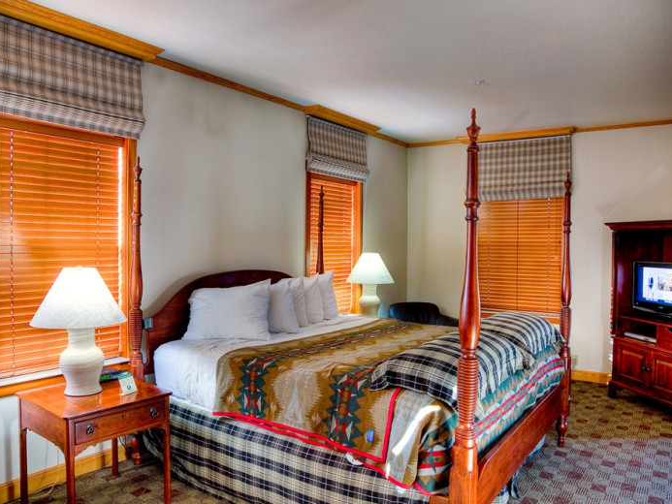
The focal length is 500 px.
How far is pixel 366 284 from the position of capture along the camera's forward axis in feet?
16.8

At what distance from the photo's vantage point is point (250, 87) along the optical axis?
4.11m

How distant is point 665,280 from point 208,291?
3916 mm

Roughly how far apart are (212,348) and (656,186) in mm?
4634

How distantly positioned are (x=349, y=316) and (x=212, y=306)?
1440mm

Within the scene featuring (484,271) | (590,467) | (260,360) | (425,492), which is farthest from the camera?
(484,271)

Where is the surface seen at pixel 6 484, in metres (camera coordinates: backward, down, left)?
(-2.74, 1.28, 1.82)

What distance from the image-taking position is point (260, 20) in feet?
9.41

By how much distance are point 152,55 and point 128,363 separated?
6.72 feet

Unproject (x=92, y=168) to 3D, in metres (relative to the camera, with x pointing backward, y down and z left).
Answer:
(-3.18, -0.54, 1.55)

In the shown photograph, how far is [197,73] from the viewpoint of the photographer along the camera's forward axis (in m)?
3.69

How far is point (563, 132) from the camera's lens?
5.40m

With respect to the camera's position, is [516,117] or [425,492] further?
[516,117]

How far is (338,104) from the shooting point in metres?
4.61

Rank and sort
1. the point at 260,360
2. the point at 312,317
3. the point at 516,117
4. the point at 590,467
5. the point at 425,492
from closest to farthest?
the point at 425,492, the point at 260,360, the point at 590,467, the point at 312,317, the point at 516,117

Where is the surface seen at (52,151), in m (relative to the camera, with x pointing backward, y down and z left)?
(-2.97, -0.60, 1.69)

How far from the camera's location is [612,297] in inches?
196

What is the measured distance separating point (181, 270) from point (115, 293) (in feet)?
1.57

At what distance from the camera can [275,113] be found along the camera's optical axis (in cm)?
442

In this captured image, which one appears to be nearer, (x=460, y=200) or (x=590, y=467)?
(x=590, y=467)

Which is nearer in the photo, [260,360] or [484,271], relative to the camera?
[260,360]

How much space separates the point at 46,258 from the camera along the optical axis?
2.92 metres

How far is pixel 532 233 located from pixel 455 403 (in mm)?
3987
